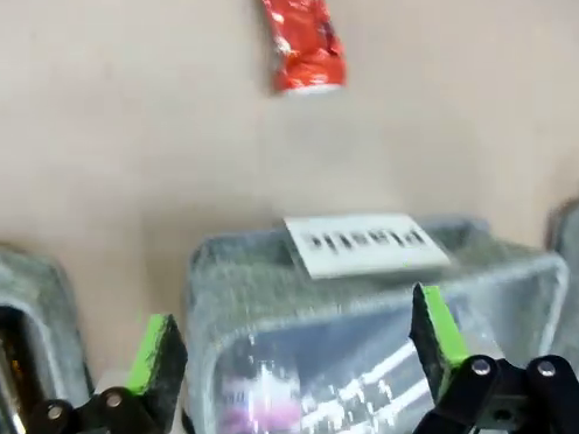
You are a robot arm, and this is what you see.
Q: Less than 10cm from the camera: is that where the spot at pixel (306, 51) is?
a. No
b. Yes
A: a
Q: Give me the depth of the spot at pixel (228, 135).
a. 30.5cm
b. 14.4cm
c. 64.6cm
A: a
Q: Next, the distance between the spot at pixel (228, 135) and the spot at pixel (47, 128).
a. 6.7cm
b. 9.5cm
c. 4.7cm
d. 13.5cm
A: d
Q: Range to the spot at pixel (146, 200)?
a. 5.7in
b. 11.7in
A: b
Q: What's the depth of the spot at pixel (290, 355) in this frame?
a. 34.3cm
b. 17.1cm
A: a
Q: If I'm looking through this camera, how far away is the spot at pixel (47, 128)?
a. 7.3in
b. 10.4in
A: b
